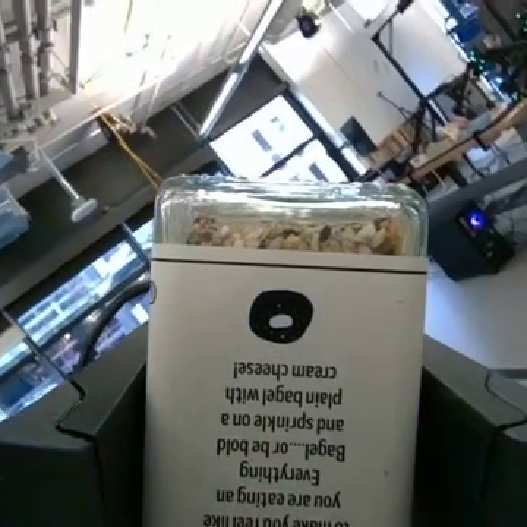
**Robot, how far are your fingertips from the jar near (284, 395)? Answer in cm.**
Roughly 3.9 centimeters

